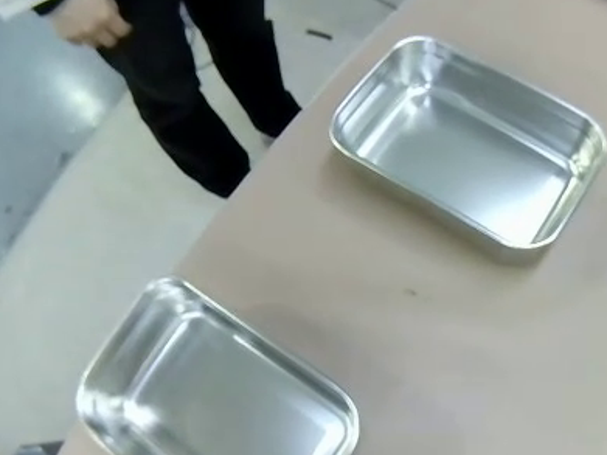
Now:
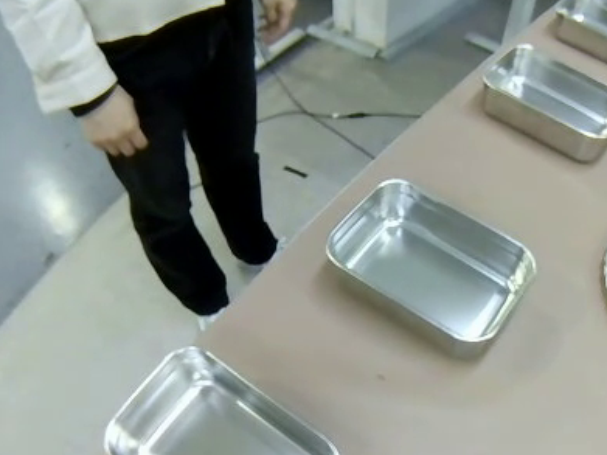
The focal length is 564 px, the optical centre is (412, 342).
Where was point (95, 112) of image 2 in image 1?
[62, 7]
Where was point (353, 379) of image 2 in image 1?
[375, 296]
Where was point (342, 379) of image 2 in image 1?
[361, 297]
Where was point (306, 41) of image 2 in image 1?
out of view
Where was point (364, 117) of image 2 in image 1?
out of view
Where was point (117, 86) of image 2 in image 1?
out of view
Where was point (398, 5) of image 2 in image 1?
out of view
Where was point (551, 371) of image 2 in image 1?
out of view
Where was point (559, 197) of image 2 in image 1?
out of view
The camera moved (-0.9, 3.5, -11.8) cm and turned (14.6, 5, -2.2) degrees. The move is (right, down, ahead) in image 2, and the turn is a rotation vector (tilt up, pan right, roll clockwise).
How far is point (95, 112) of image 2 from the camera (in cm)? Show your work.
Same point in image 1: (62, 7)
Lens distortion: too large to triangulate
Estimated depth ≈ 64.5 cm
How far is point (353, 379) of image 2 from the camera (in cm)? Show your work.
Same point in image 1: (375, 296)
Lens distortion: small
Without the rotation = (375, 296) rotated by (-14.6, -5, 2.2) degrees = (323, 439)
Shift in y = 439 − 379 = 60 px
Pixels from centre = 439 − 342 = 97 px
Depth = (focal length × move down − pixels from centre × move ahead) ÷ shift = (564 × 3.5 − 97 × (-11.8)) ÷ 60 = (1974 − (-1144.6)) ÷ 60 = 3118.6 ÷ 60 = 52.0 cm
